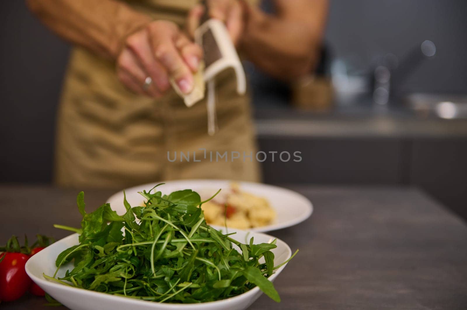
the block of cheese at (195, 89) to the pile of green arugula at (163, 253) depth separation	25 centimetres
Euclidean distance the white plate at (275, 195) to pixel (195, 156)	29 centimetres
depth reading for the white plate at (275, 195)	98 centimetres
